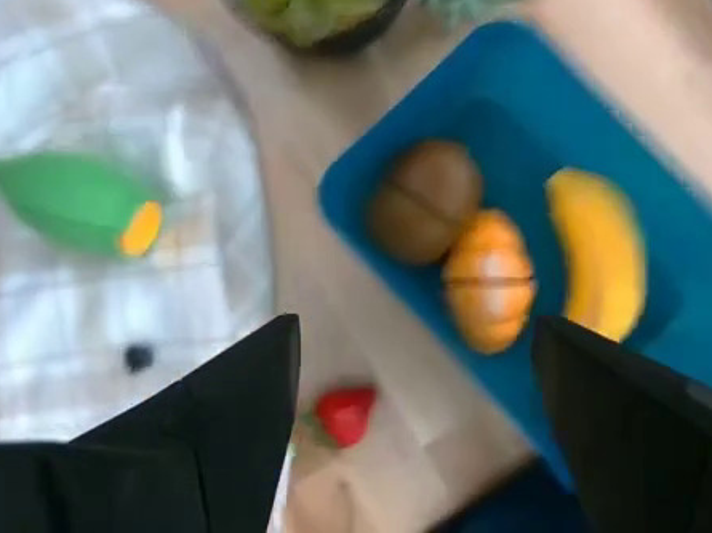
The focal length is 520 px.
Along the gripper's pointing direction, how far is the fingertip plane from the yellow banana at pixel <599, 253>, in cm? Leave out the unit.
14.1
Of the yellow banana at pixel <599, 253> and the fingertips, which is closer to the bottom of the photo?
the fingertips
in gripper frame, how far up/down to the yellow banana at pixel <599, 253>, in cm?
down: 3.7
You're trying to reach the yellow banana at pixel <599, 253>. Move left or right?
right
